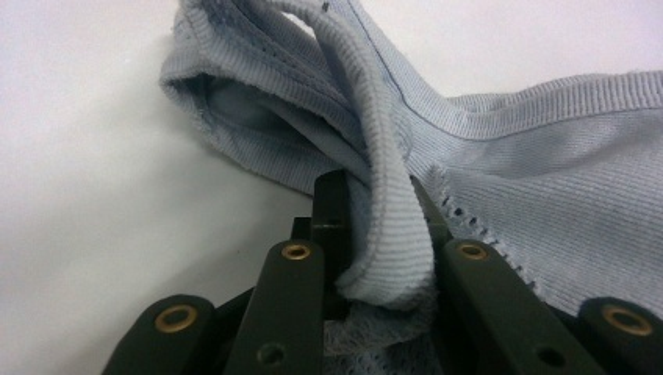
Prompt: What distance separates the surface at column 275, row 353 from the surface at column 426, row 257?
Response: approx 3.8 cm

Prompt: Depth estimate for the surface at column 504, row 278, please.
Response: I'd say 6.6 cm.

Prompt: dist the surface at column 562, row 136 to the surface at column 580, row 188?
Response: Looks like 1.7 cm.

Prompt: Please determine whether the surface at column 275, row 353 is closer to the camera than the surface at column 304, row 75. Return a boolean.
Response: True

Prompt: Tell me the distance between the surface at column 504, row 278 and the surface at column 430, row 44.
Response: Just about 12.9 cm.

